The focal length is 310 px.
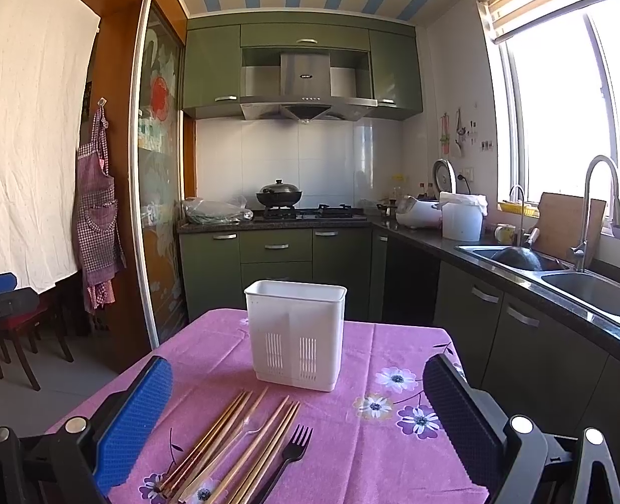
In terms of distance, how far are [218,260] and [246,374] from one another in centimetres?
153.2

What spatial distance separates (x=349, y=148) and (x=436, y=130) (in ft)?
2.444

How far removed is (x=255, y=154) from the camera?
2.346 metres

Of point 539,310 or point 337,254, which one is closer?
point 539,310

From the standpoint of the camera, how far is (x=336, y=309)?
405 mm

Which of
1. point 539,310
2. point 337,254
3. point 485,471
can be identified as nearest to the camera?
point 485,471

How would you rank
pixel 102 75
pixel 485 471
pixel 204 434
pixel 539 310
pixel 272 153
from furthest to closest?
pixel 272 153
pixel 102 75
pixel 539 310
pixel 204 434
pixel 485 471

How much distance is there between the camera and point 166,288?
167.3 centimetres

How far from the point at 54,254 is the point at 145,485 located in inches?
47.85

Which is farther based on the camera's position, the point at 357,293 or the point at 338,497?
the point at 357,293

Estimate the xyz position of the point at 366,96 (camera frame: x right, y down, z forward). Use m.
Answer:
(0.432, -1.173, 2.091)

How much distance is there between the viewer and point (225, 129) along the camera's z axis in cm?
227.4

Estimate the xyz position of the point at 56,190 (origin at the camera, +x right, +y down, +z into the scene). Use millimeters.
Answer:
(-1104, -300, 998)

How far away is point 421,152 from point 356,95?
72.3 cm

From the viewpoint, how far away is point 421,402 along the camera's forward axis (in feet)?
1.323

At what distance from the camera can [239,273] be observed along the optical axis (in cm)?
196.7

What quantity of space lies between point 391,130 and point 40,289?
8.660ft

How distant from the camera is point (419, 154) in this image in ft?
7.232

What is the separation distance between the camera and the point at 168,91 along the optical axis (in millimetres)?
1638

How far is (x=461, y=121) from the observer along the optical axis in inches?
66.98

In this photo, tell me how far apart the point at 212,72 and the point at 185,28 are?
444 mm

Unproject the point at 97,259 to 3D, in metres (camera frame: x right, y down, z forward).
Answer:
(-1.008, 0.017, 1.219)

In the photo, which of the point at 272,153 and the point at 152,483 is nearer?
the point at 152,483
